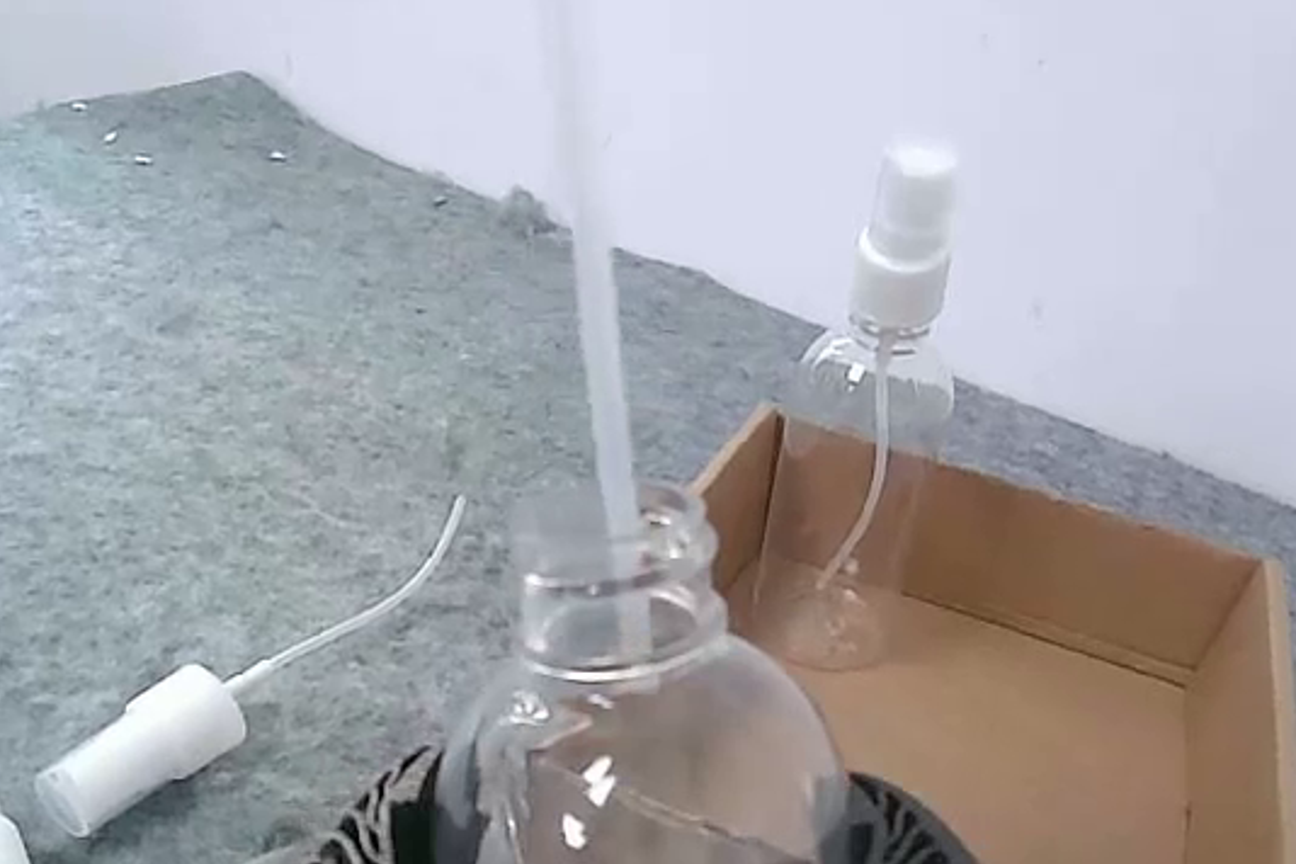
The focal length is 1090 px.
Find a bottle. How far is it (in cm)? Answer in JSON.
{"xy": [860, 438], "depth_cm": 28.3}
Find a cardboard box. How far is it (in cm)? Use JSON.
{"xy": [1083, 697], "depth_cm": 32.4}
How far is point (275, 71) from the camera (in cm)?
65.5
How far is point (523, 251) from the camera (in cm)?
54.7
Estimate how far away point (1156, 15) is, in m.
0.391
